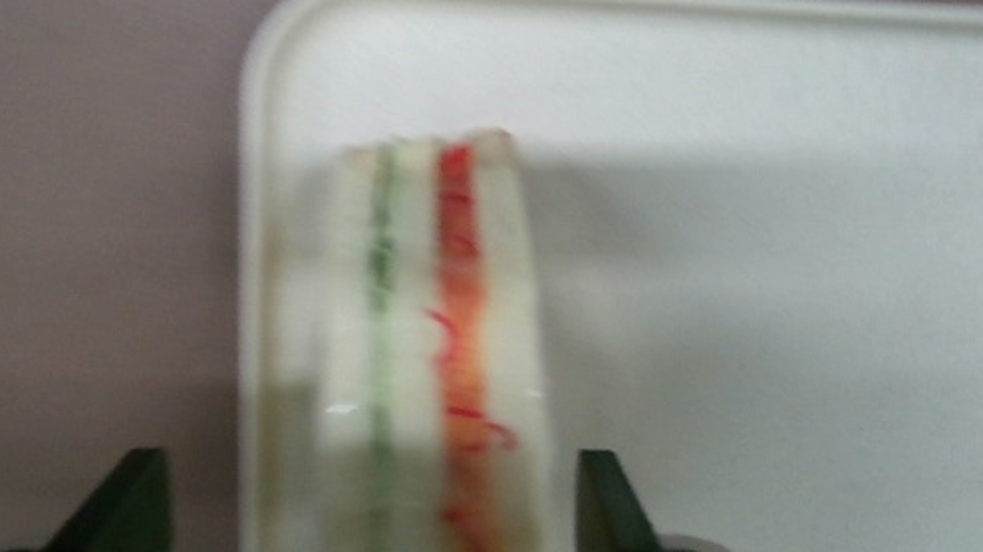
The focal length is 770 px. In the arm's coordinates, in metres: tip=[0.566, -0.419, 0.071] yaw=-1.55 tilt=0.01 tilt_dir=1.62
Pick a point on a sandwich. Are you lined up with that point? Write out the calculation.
Sandwich: pixel (431, 429)
Where the gripper would land: (379, 467)
Error right in the image ≈ 0.011 m
Error up in the image ≈ 0.007 m
Image right, in the arm's axes = (cos(yaw), sin(yaw)) = (cos(-1.55), sin(-1.55)) = (0.021, -1.000)
Image up, in the arm's axes = (-sin(yaw), cos(yaw)) = (1.000, 0.021)
Move = error right * image right + error up * image up = 0.011 * (0.021, -1.000) + 0.007 * (1.000, 0.021) = (0.007, -0.011) m
Target = tip + move = (0.566, -0.419) + (0.007, -0.011) = (0.573, -0.430) m
Length of the move = sqrt(0.007^2 + (-0.011)^2) = 0.013 m
Lined up (within 0.02 m)? 0.013 < 0.02, so yes
